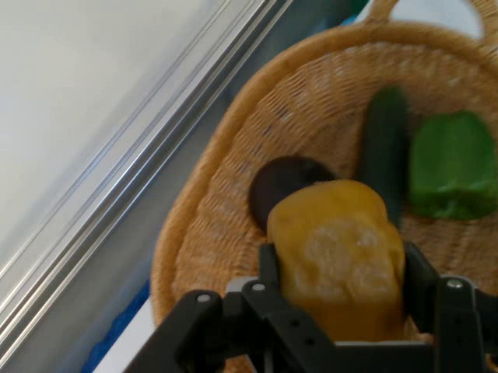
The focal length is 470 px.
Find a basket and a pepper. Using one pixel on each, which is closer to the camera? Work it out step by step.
Basket: pixel (209, 233), depth ≈ 42.6 cm
Pepper: pixel (341, 256), depth ≈ 16.0 cm
Depths: 16.0 < 42.6
Closer: pepper
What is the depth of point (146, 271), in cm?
70.5
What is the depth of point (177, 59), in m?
0.587
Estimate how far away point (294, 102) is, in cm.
45.6
